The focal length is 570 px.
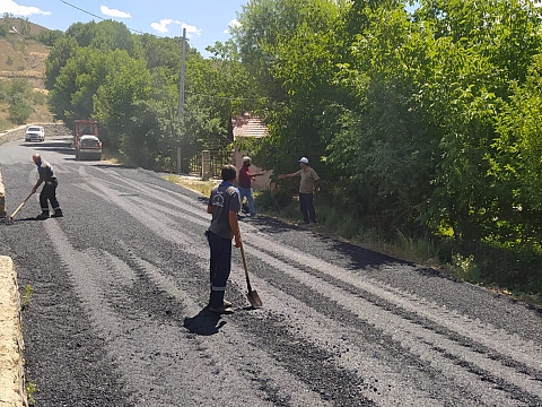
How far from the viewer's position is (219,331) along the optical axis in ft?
21.1

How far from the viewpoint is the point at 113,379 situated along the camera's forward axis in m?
5.12

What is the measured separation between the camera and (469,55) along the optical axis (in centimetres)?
1152

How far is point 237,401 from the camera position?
4.73 metres

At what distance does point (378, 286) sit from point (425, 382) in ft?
11.3

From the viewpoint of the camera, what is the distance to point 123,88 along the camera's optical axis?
141 ft

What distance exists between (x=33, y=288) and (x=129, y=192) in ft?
41.4

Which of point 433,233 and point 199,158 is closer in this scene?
point 433,233

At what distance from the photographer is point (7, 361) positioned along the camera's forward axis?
4735mm

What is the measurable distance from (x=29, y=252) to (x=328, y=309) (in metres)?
5.72

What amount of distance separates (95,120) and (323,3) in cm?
3790

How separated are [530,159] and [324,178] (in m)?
7.74

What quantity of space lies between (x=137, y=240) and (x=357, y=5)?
9.67m

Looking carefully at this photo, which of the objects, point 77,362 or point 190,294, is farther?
point 190,294

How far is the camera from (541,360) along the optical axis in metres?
5.74

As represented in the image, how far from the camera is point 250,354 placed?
5776 millimetres

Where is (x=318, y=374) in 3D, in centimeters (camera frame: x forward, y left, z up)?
(527, -44, -158)

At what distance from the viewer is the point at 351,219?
14.0 m

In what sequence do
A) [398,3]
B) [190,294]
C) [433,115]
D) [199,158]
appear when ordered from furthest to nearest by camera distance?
[199,158] → [398,3] → [433,115] → [190,294]

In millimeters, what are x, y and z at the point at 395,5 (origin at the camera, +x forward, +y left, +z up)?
(16373, -3592, 5703)

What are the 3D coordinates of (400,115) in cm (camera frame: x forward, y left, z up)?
(1235, -281, 190)

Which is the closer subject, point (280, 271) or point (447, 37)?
point (280, 271)

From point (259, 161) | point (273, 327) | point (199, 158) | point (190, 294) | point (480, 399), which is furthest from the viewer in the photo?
point (199, 158)
